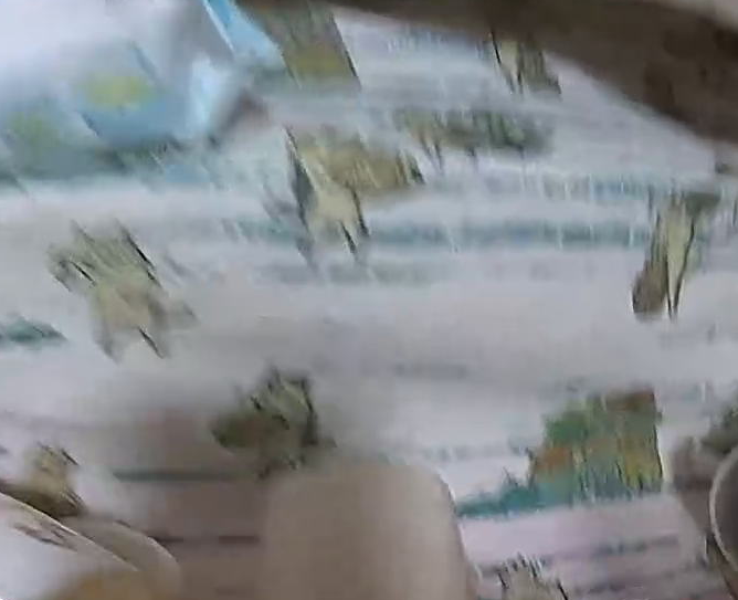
Please report the distance between the lens and the cat-print desk @ [419, 378]. In cm, please. Roughly is fine.

25

How far off is the surface at [710, 53] from whoever took this picture? In cm, please. Roughly is fine.

34

Which one's further back, the surface at [303, 304] or the surface at [643, 95]?

surface at [643, 95]

distance camera the surface at [201, 248]
In cm, please. Roughly is fine.

19

Relative to the camera, is the surface at [35, 560] farther off than the surface at [686, 322]?

No.

How far away from the viewer does the surface at [385, 446] sit? In cm, please. Roughly is fine.

27

So how far is the cat-print desk @ [419, 378] from the surface at [686, 322]? In cm, please. Roughly is fine.

12

